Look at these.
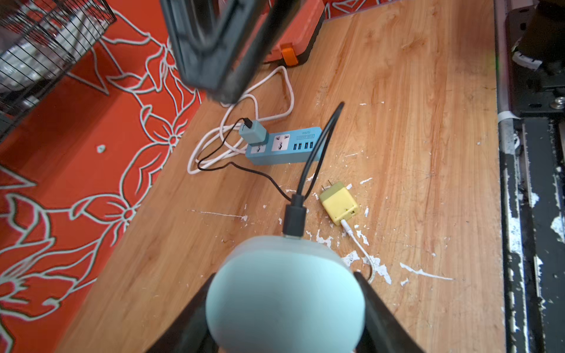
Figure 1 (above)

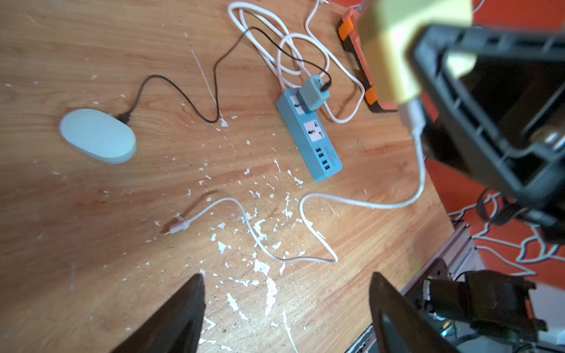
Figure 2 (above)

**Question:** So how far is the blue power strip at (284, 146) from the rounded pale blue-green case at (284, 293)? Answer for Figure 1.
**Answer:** About 0.308 m

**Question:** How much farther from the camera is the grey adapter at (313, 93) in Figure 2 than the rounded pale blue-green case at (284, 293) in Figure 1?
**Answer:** 0.244 m

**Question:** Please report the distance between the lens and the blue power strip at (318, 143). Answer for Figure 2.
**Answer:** About 0.337 m

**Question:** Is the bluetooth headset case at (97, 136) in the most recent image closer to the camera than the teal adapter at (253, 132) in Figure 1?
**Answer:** Yes

